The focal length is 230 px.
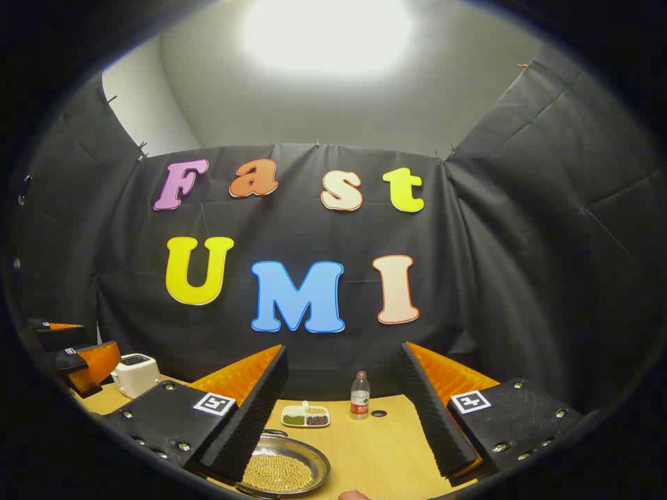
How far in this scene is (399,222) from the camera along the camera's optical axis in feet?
2.926

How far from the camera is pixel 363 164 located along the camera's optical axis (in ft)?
3.252

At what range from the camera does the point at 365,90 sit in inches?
59.93

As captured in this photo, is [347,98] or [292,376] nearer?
[292,376]

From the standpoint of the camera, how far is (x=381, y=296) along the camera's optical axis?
0.794 meters

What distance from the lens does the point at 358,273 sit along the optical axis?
815 mm

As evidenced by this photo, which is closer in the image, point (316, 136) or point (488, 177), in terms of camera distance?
point (488, 177)

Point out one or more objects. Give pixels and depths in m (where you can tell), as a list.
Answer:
- bottle (360, 396): 0.541 m
- toaster (135, 373)
- pot (284, 472)
- divided dish (305, 415): 0.537 m

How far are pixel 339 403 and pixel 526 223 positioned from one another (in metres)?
0.982

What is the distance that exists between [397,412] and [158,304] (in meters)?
1.051

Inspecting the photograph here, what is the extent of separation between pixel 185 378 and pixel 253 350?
0.409 metres

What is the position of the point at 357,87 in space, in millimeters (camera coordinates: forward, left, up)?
(1500, -198, 1678)

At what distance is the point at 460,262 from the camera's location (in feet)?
2.554

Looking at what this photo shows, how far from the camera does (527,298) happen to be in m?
0.476

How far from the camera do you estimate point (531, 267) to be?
0.487 meters

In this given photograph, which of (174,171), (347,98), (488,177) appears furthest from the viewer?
(347,98)

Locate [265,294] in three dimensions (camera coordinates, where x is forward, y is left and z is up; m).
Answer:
(0.773, 0.249, -0.185)

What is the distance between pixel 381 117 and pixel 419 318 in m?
2.111
